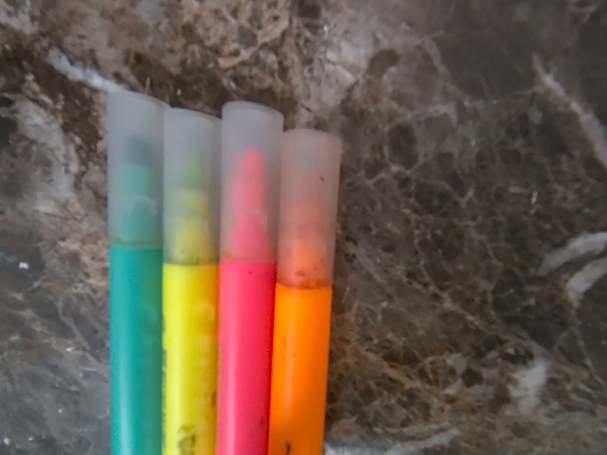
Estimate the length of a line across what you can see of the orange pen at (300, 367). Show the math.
True span ≈ 1.5 cm
Edges: (272, 366), (327, 369)
Span in pixels = √((327 − 272)² + (369 − 366)²) = 55 px
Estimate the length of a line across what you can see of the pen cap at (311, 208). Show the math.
True span ≈ 1.4 cm
Edges: (280, 207), (336, 209)
Span in pixels = √((336 − 280)² + (209 − 207)²) = 56 px
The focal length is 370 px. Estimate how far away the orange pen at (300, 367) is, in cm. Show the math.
Distance = focal length × true span / span in pixels = 370 × 1.5 / 55 = 10.1 cm
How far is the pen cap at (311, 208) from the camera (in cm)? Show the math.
Distance = focal length × true span / span in pixels = 370 × 1.4 / 56 = 9.2 cm
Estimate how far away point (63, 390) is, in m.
0.119
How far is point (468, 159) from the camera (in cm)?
9.6
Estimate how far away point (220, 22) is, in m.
0.098
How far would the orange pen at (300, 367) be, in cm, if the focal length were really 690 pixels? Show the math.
Distance = focal length × true span / span in pixels = 690 × 1.5 / 55 = 18.8 cm
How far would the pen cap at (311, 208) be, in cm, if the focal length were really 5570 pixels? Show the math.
Distance = focal length × true span / span in pixels = 5570 × 1.4 / 56 = 139.2 cm
